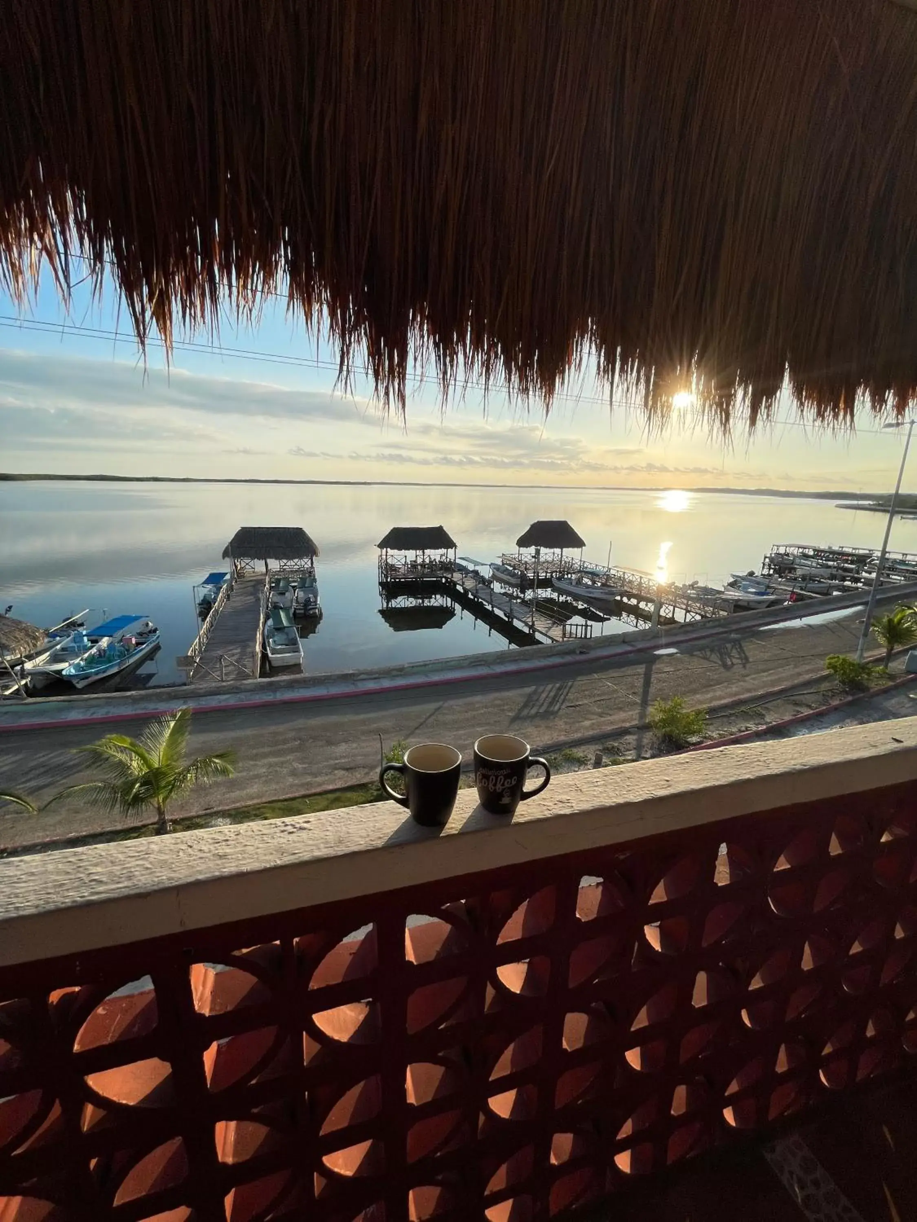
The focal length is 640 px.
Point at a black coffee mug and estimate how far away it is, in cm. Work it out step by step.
Pixel: (427, 782)
Opposite edges: (423, 825), (430, 743)
Size in the image = √((430 − 423)² + (825 − 743)²) = 82 px
Physical size ≈ 10.6 cm
Depth = focal length × physical size / size in the image = 640 × 10.6 / 82 = 82.7 cm
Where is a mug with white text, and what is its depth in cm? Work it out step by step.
Pixel: (505, 772)
Opposite edges: (503, 735), (509, 814)
Size in the image = √((509 − 503)² + (814 − 735)²) = 79 px
Physical size ≈ 10.4 cm
Depth = focal length × physical size / size in the image = 640 × 10.4 / 79 = 84.3 cm
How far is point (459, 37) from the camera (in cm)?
89.8
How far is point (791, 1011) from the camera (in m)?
1.04
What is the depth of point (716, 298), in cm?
107.2
